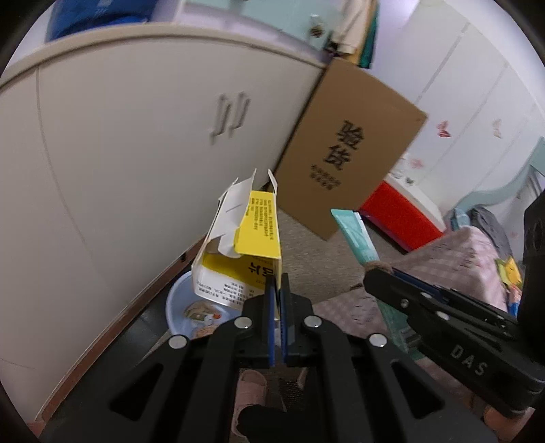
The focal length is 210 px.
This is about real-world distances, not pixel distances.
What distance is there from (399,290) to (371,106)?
2.643 ft

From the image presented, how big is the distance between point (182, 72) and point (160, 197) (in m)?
0.271

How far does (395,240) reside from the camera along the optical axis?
51.96 inches

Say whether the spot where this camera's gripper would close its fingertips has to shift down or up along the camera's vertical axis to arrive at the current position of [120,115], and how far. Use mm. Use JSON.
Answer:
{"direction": "up", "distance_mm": 189}

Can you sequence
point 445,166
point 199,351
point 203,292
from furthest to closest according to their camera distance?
point 445,166
point 203,292
point 199,351

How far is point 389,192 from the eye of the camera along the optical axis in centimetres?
115.8

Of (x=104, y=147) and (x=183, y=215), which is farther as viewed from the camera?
(x=183, y=215)

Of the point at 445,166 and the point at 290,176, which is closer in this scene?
the point at 290,176

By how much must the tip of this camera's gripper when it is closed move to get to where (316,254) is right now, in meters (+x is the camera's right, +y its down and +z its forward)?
(0.221, 0.100, 0.934)

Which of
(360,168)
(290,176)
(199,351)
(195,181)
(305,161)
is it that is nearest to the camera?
(199,351)

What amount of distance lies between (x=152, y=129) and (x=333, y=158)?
0.764 m

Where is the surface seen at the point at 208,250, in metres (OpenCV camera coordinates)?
(-0.036, 0.012, 0.112)

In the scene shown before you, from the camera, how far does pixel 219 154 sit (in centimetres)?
52.6

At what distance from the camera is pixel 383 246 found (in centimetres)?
131.3

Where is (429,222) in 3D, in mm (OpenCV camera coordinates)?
(1032, -39, 1117)

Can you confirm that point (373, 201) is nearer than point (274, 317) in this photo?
No

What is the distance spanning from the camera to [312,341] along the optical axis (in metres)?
0.070

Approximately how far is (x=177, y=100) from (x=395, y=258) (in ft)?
4.943

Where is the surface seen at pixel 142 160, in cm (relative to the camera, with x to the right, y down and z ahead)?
(-22.9, -11.6, 29.8)

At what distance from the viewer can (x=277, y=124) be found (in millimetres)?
718

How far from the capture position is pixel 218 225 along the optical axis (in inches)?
4.40

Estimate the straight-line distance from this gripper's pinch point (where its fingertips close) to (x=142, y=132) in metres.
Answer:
0.306

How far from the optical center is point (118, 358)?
17.79 inches

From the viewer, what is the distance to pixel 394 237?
4.282ft

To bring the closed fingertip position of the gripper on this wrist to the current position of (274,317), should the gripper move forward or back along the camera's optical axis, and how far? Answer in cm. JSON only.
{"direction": "back", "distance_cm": 4.6}

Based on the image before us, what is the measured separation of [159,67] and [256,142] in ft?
1.614

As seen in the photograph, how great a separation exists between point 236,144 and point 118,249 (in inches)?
16.55
